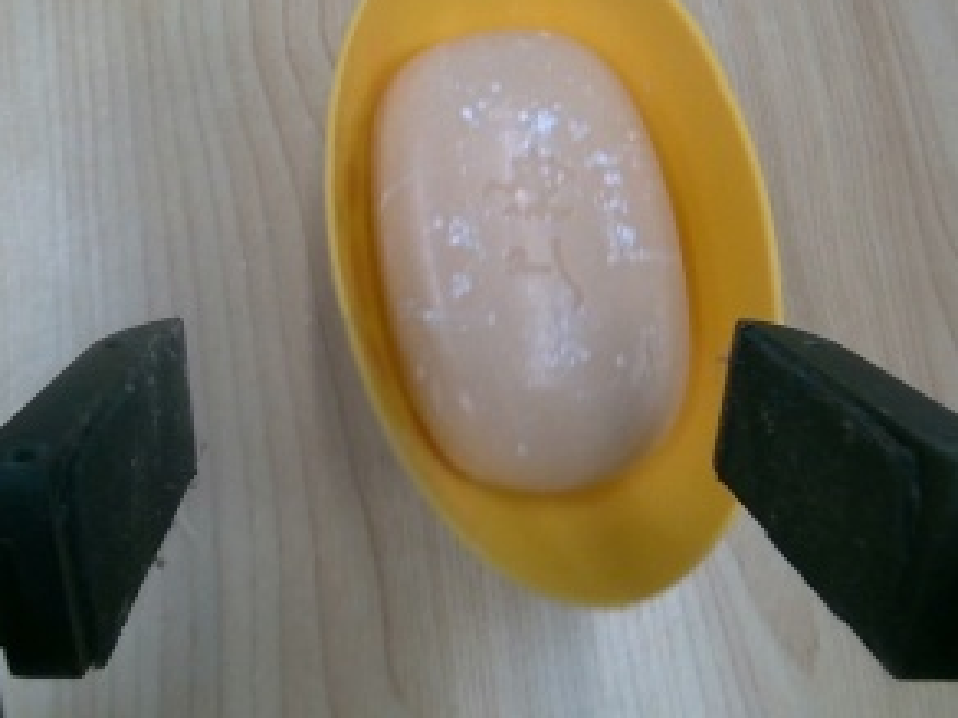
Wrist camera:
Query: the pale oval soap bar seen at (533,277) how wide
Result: 0.055 meters
